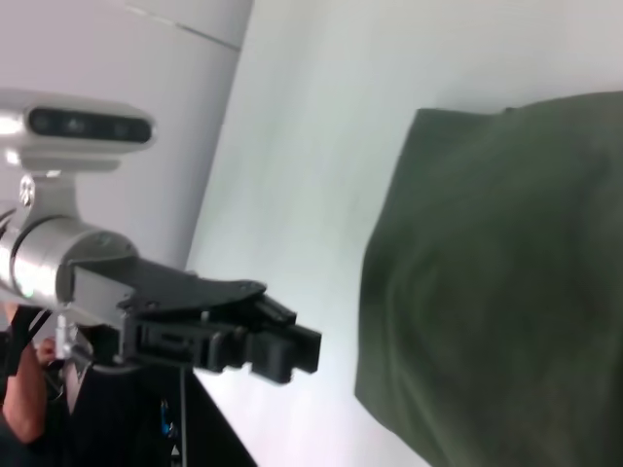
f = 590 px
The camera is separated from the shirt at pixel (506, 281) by 320 millimetres.
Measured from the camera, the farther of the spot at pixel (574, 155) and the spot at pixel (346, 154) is the spot at pixel (346, 154).
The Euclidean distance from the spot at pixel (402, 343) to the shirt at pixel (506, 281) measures 81 millimetres.
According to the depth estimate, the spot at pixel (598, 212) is 278 millimetres from the camera.
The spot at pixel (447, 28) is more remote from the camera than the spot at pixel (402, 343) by 67 millimetres.
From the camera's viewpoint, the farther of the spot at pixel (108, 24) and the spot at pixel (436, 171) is the spot at pixel (108, 24).
